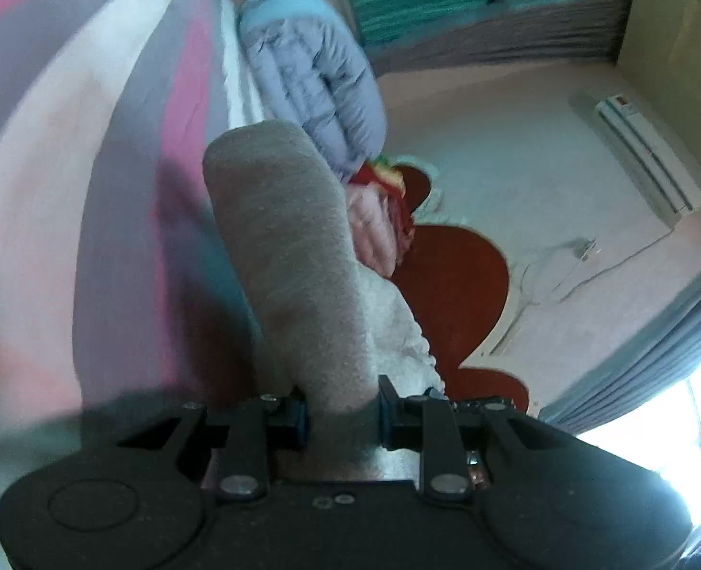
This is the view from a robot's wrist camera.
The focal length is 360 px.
The grey fleece pants at (x=282, y=240) are how far from the camera?
Answer:
0.133 m
Tell me the distance between the camera and the spot at (x=287, y=543).
Answer:
0.045 m
From the camera, how far is the red headboard at (x=454, y=284)?
Answer:
1.451 m
What's the camera's distance to the striped bed sheet at (x=114, y=163)?
Answer:
0.122 m
How much distance separates the camera from the spot at (x=579, y=418)?
Answer:
1.105 m
How far into the scene is the blue quilt at (x=316, y=83), counting from the camera?
Answer:
0.756 m
